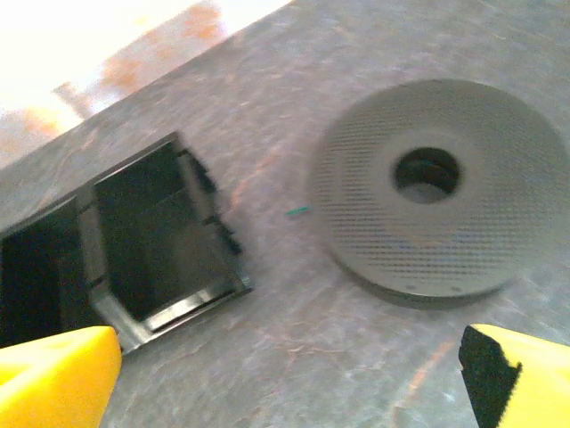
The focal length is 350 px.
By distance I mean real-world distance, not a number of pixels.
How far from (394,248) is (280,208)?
0.15m

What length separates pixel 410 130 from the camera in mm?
305

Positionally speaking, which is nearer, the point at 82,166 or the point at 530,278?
the point at 530,278

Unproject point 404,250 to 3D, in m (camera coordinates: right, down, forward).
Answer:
(0.094, 0.027, 0.264)

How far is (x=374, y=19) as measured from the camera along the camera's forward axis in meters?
0.47

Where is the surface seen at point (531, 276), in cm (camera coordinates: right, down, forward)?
(21.0, 5.2, 29.0)

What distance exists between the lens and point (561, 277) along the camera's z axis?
0.931 feet

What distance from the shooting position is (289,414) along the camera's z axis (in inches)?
11.78

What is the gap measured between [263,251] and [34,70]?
1.359 ft

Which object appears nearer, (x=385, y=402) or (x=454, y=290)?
(x=454, y=290)

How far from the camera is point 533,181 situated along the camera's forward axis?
25.7 centimetres

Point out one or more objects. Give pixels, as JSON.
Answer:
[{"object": "thin green wire", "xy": [298, 210]}]

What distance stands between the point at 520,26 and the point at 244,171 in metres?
0.36

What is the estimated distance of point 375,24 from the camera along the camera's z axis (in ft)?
1.52

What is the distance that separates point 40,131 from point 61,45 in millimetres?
151

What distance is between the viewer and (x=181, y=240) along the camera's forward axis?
40.4 centimetres

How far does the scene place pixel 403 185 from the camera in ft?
1.07
